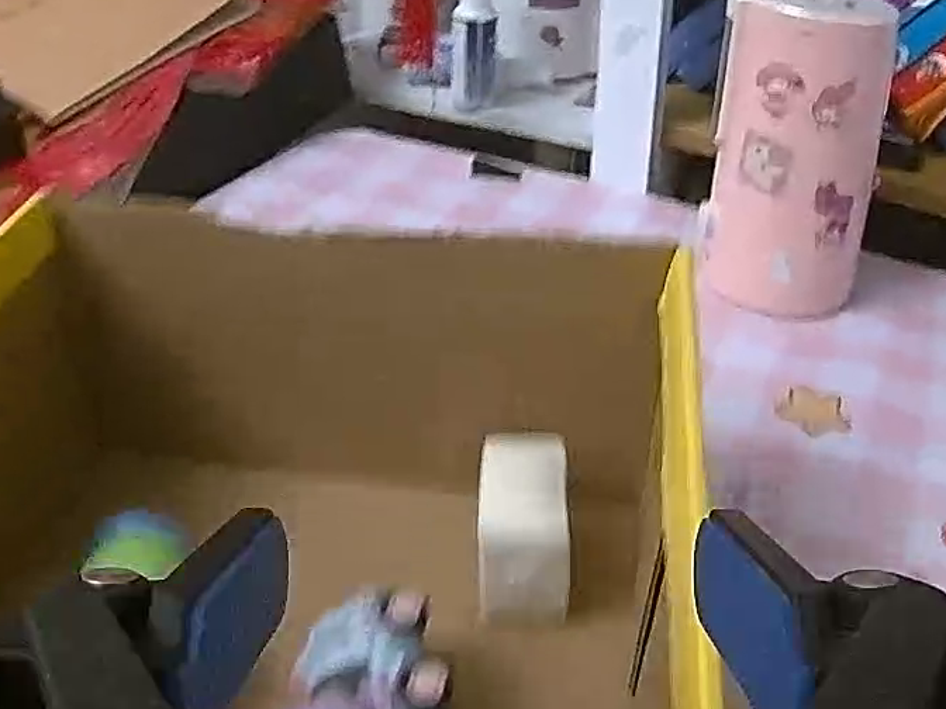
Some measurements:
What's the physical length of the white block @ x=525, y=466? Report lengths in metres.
0.068 m.
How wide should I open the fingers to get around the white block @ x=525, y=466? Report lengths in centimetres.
2.9 cm.
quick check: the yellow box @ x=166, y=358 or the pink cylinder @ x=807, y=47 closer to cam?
The yellow box.
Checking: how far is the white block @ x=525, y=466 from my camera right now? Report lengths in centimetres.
37.1 cm.
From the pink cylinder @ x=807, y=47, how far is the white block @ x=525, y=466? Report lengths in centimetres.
25.2 cm.
